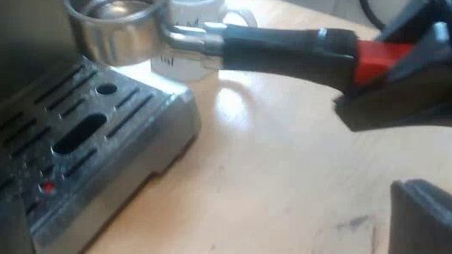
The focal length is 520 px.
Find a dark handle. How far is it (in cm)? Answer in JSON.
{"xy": [317, 56], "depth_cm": 27.3}
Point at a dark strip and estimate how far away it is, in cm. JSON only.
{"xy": [130, 115], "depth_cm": 43.9}
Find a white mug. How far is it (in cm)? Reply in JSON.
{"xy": [199, 4], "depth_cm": 51.2}
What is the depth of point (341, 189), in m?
0.459
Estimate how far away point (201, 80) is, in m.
0.573
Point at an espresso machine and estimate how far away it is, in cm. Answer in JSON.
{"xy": [37, 139], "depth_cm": 41.4}
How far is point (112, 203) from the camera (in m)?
0.399
